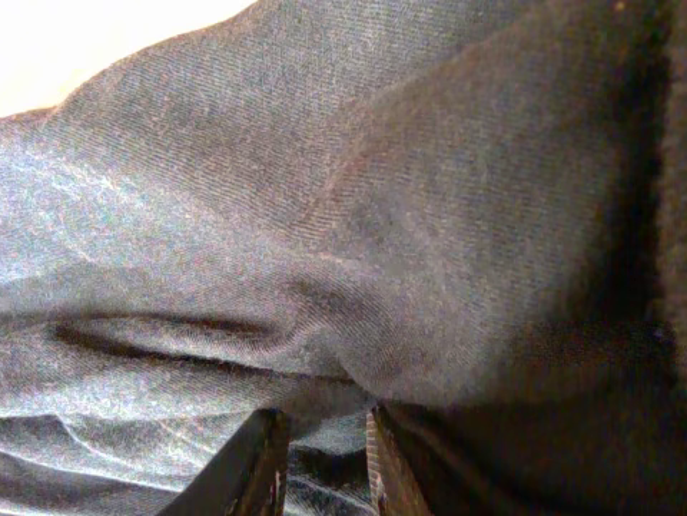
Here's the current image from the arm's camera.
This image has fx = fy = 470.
1. camera to the spot at (83, 328) distance pls
approximately 11.3 centimeters
2. Using depth, how far is the spot at (629, 112) from the spot at (232, 304)?
approximately 7.7 centimeters
3. Tell me how far into the scene the spot at (354, 138) sits, measured from the camera.
approximately 7.9 centimeters
4. Check if the spot at (232, 304) is closer to camera than the spot at (629, 112).
no
5. Please give distance of the spot at (321, 323) from the spot at (83, 328).
approximately 6.6 centimeters
